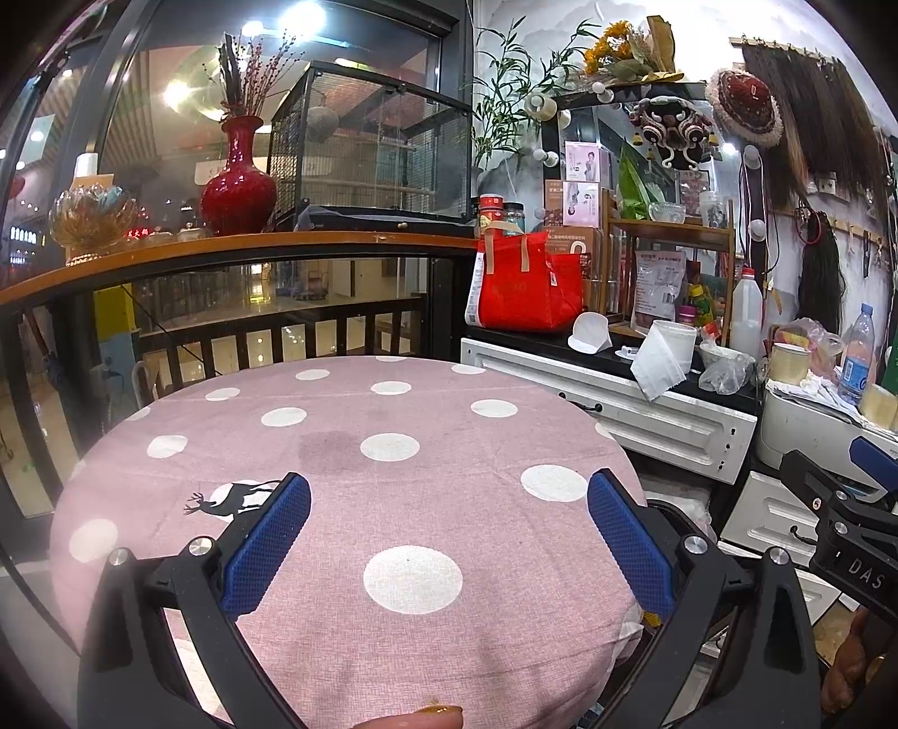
(1) Can the hand, opened 14 cm, get around the red bag? Return a boolean.
Solution: false
(2) Could you estimate how far the red bag is from the camera?
Solution: The depth is 84.2 cm.
